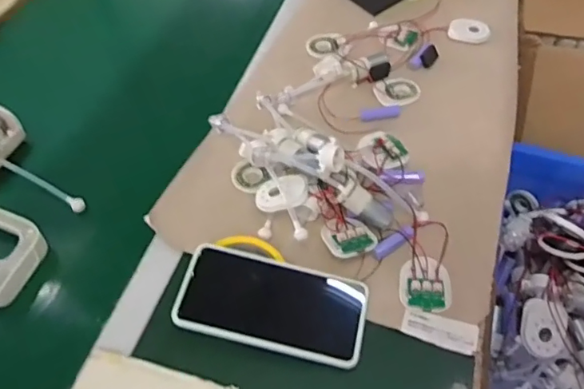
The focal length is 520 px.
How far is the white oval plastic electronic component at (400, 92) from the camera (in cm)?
69.3
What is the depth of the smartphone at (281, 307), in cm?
48.9
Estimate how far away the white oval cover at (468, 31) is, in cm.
77.5
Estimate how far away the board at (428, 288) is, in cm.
51.8
